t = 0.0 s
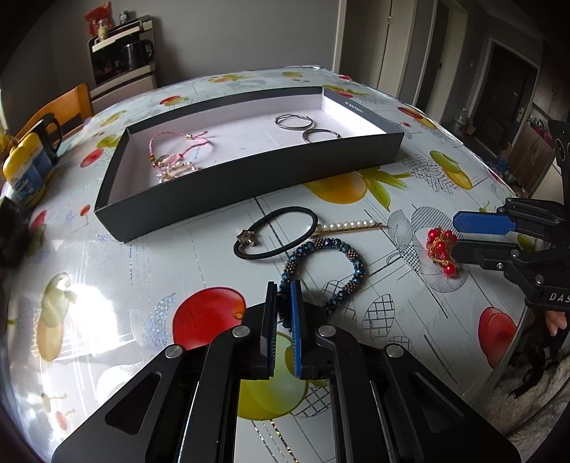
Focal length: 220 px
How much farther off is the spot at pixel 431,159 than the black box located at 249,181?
80 millimeters
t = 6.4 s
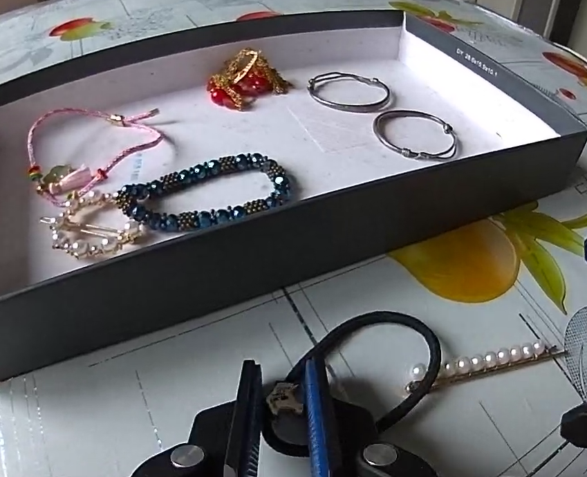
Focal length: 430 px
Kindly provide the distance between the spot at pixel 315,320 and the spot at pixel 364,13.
226 millimeters
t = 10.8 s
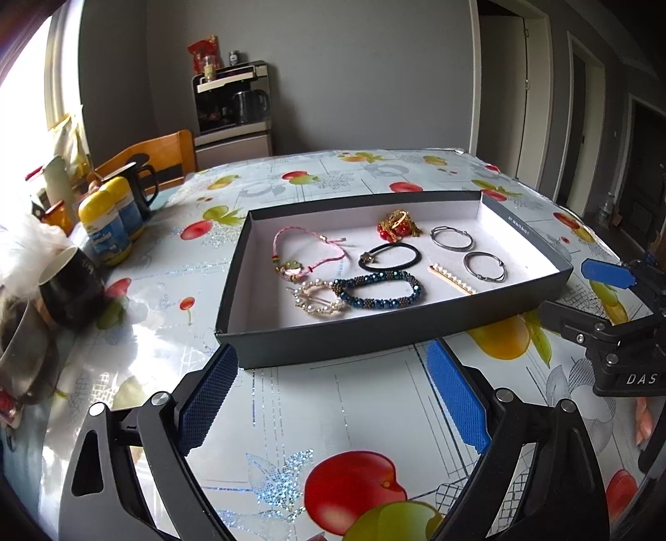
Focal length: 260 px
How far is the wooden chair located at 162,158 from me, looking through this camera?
575 millimeters
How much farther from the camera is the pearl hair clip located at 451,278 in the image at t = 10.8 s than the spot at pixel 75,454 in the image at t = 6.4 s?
108 millimeters
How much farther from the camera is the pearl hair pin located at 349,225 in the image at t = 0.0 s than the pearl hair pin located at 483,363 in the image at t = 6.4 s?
31 millimeters
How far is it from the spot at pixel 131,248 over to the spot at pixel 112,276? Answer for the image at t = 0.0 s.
29 millimeters
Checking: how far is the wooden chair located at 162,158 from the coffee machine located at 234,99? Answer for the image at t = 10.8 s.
667 millimeters
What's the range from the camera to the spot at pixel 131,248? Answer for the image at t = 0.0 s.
146 millimeters
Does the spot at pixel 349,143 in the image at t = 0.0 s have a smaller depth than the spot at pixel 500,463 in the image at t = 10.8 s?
no
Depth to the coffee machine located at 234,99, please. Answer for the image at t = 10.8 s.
983 millimeters
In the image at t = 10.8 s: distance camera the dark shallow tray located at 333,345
155 millimeters
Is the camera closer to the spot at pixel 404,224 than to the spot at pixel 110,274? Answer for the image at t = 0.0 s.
no
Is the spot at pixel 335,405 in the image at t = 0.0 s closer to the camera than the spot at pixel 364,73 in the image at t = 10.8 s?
yes
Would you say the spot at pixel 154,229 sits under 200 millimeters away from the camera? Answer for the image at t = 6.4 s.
yes
